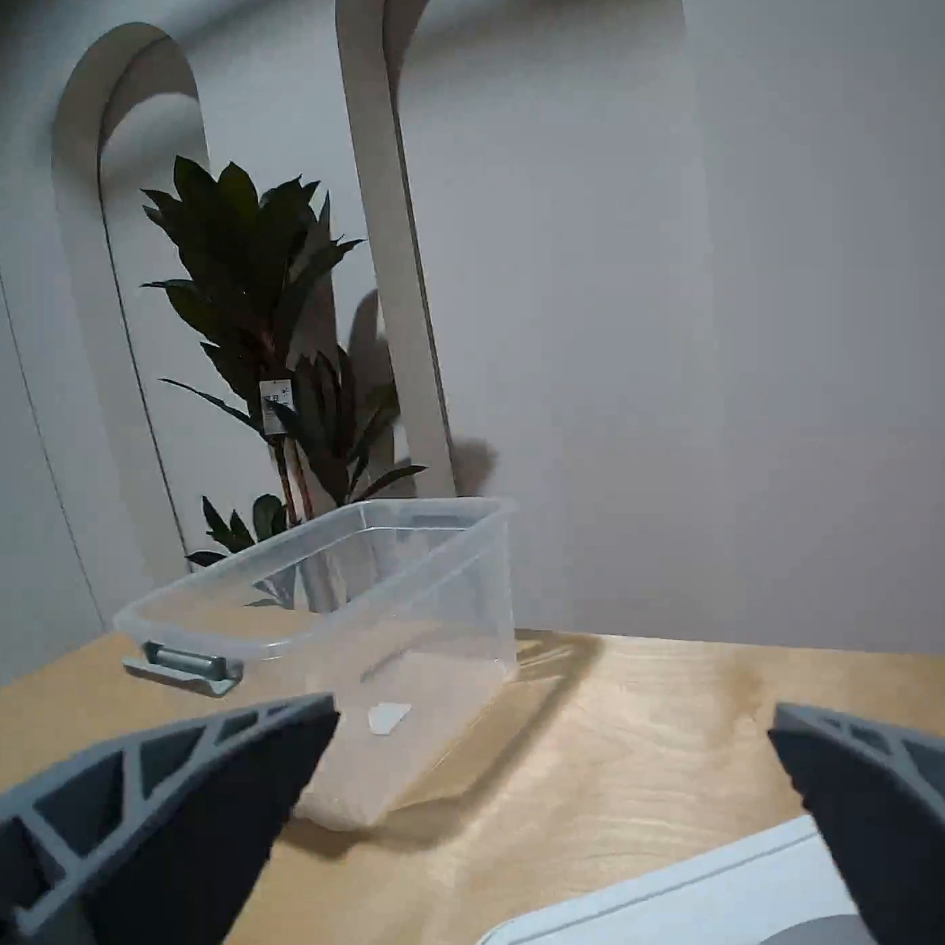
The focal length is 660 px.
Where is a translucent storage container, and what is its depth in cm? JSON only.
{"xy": [379, 604], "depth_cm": 41.6}
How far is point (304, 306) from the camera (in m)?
1.662
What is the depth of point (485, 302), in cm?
168.1
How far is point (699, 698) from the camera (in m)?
0.531
